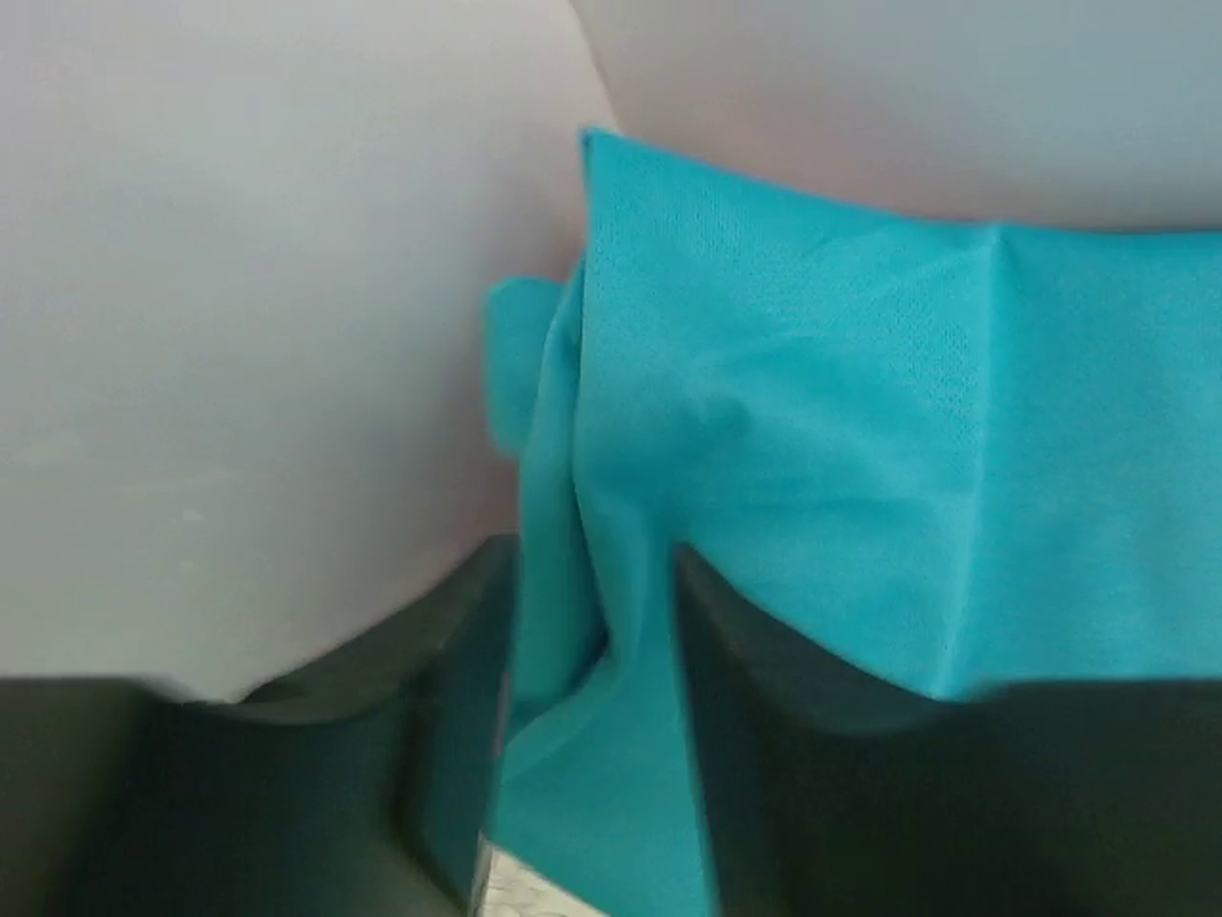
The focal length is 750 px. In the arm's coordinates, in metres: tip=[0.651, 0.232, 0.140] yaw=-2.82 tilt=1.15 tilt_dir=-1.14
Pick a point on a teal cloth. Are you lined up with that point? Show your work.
Teal cloth: at (930, 434)
Spot straight below the gripper: (604, 564)
Offset right in the image ~ 0.075 m
Offset up in the image ~ 0.034 m
Image right, in the arm's axes = (cos(yaw), sin(yaw)) = (cos(-2.82), sin(-2.82)) = (-0.949, -0.316)
Image up, in the arm's axes = (-sin(yaw), cos(yaw)) = (0.316, -0.949)
Move = offset right * image right + offset up * image up = 0.075 * (-0.949, -0.316) + 0.034 * (0.316, -0.949) = (-0.060, -0.056) m
Goal = tip + move = (0.651, 0.232) + (-0.060, -0.056) = (0.591, 0.176) m
Length of the move = sqrt((-0.060)**2 + (-0.056)**2) = 0.082 m
Lined up (within 0.02 m)? 0.082 >= 0.02, so no
